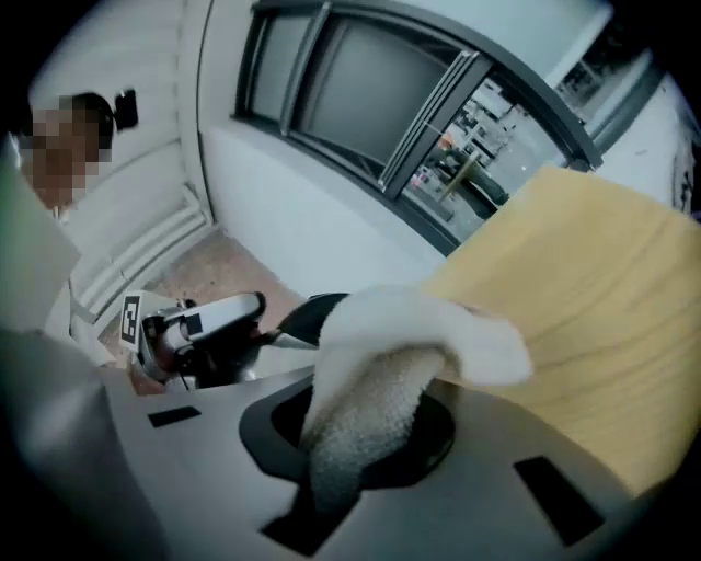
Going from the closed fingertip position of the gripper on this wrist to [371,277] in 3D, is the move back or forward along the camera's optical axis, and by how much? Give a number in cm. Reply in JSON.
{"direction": "forward", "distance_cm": 83.3}

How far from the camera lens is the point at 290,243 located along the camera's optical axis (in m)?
1.041

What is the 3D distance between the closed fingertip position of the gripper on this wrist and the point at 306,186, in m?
0.821

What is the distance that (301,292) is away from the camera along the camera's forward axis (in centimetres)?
139.4

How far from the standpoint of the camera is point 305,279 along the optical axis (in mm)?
1249

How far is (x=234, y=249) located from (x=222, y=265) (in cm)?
19.4

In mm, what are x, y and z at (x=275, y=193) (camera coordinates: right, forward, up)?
(-430, 823, 477)

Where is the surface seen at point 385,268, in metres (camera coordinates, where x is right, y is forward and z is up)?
(0.173, 0.857, 0.049)

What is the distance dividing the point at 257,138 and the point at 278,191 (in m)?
0.307

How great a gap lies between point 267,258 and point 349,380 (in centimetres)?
141.1

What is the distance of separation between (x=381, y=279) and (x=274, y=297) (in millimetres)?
929

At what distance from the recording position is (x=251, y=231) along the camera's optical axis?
1149 mm

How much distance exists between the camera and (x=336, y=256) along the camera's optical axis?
947 mm

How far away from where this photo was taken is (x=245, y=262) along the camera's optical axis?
4.291 ft

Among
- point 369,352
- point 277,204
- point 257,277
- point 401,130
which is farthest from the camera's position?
point 257,277

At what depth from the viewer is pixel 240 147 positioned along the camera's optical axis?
0.694 m

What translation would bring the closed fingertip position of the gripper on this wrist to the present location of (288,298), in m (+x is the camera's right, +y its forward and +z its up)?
(-0.543, 1.273, -0.123)

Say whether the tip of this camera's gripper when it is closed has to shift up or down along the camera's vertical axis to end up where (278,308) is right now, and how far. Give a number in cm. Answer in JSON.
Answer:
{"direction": "down", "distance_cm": 19.8}

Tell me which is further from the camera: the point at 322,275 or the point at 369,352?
the point at 322,275

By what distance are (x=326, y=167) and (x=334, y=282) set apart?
69.3cm

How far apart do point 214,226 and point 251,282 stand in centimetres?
70.4

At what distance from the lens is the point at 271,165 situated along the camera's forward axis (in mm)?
716

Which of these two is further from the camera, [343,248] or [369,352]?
[343,248]

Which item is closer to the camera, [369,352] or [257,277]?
[369,352]

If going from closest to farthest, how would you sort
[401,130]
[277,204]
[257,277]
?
[401,130]
[277,204]
[257,277]

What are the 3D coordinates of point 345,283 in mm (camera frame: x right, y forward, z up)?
(-42, 1073, -32)

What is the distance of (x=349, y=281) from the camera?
103.5 centimetres
